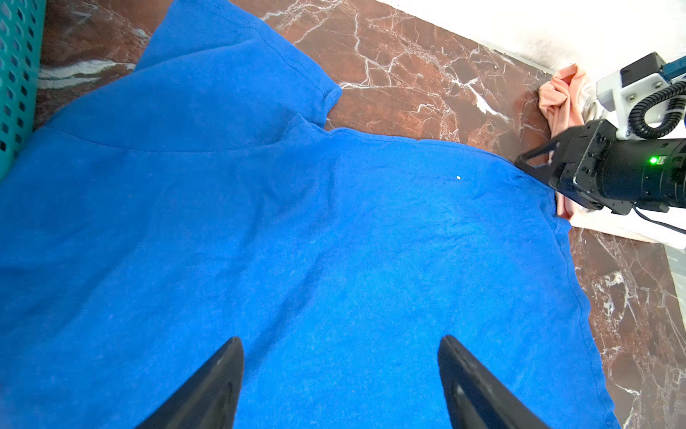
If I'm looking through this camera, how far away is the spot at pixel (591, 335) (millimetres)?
333 millimetres
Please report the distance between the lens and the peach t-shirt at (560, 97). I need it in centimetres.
36.6 centimetres
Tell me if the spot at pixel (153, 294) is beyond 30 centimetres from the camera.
no
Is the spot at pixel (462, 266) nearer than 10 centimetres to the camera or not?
no
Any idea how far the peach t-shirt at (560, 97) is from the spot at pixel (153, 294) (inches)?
21.8 inches
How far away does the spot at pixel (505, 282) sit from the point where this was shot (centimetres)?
29.3 centimetres
